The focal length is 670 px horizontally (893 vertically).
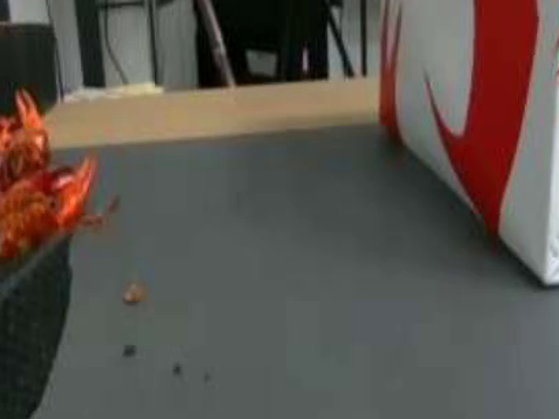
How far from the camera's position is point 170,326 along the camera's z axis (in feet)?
0.932

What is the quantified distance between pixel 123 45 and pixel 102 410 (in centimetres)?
171.6

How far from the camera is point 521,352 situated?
0.787ft

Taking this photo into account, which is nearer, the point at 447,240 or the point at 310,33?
the point at 447,240

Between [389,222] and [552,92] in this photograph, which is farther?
[389,222]

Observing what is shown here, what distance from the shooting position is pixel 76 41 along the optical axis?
56.39 inches

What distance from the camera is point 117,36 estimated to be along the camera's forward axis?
1.847 m

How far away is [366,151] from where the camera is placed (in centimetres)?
50.3

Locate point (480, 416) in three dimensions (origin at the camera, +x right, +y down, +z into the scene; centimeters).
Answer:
(6.4, 4.9, 20.9)

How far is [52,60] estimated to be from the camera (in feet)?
2.596

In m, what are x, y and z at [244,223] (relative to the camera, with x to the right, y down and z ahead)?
(-0.020, 0.006, 0.386)

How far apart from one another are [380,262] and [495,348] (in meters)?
0.085

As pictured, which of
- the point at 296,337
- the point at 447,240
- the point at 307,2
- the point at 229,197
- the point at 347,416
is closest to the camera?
the point at 347,416

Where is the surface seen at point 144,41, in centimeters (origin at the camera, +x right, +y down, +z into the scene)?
(-37.9, -35.4, 188.1)

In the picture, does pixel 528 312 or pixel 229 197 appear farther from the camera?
pixel 229 197

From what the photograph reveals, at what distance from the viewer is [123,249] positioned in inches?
14.44

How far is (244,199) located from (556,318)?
21.6cm

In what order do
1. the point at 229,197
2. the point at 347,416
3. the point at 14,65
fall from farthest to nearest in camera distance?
the point at 14,65
the point at 229,197
the point at 347,416

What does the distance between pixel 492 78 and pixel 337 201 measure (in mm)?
118

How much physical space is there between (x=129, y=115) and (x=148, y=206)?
29.2 cm

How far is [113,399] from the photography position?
23.9 centimetres

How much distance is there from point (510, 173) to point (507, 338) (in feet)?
0.260

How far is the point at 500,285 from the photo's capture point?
0.290 meters
